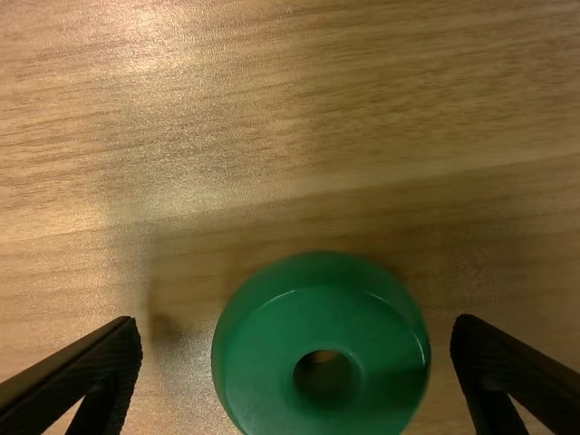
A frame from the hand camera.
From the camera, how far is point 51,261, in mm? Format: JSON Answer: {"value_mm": 99}
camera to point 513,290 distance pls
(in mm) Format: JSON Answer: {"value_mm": 105}
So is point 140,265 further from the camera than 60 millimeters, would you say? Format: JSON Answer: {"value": true}
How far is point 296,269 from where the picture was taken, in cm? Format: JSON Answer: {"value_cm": 8.6}
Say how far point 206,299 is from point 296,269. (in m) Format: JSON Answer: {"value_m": 0.033}
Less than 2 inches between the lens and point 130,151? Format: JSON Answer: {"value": false}
